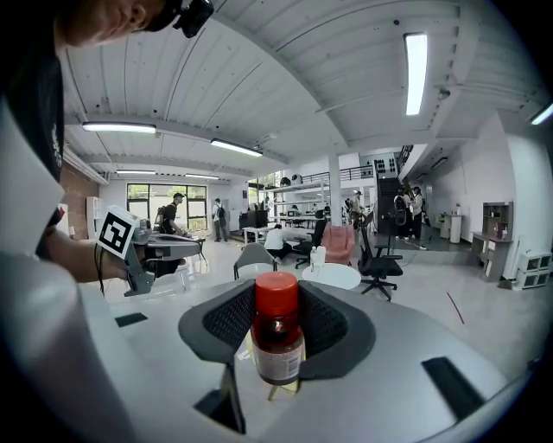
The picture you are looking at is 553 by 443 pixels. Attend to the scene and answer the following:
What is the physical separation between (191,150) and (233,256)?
3165 millimetres

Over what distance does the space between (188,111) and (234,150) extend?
1811 millimetres

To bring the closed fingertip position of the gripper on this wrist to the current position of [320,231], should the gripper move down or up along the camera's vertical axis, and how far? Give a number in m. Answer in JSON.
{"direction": "down", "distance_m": 0.190}

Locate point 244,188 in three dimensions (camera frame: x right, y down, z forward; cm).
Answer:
(-147.5, -136.3, 570.9)

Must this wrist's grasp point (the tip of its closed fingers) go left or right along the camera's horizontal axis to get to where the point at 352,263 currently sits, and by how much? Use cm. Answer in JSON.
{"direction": "right", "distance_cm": 163.6}

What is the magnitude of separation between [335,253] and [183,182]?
640.2 centimetres

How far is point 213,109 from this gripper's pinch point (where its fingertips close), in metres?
2.610

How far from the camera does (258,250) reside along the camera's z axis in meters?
1.723

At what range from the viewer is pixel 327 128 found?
2307 mm

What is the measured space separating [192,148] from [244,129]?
1615mm

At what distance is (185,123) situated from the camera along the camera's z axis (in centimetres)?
183.4

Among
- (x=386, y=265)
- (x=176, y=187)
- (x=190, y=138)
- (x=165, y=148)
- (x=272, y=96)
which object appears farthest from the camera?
(x=176, y=187)

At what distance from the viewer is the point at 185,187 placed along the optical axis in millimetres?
5209

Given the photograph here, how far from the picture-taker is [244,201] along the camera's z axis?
590.9 cm

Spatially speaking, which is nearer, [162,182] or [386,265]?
[386,265]

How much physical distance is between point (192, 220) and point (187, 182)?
5.678ft

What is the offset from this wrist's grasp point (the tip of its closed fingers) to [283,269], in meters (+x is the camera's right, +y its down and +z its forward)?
(0.149, 1.009, 2.524)

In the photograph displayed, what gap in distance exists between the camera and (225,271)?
267.8cm

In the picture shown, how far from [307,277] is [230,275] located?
79.86 inches

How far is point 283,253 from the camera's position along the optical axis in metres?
2.877

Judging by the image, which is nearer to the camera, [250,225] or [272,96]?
[272,96]

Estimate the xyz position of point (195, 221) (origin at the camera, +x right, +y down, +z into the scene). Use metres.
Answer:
(-3.711, 0.114, 5.443)

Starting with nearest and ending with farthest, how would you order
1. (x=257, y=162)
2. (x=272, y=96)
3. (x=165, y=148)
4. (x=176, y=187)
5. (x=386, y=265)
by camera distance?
(x=386, y=265) → (x=272, y=96) → (x=165, y=148) → (x=257, y=162) → (x=176, y=187)

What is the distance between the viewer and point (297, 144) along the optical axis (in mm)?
3075

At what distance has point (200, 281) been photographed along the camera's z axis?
2.220 meters

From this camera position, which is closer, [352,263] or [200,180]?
[352,263]

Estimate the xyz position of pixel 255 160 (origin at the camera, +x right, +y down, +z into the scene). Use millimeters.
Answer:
(-721, -1931, 4129)
